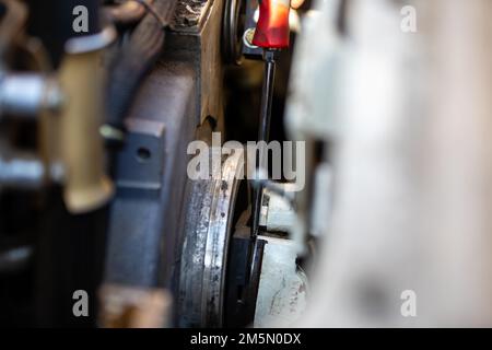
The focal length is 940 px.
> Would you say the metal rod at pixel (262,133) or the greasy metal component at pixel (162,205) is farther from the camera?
metal rod
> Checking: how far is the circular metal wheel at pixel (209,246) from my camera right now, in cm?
81.8
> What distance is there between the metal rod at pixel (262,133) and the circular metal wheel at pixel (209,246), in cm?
11.3
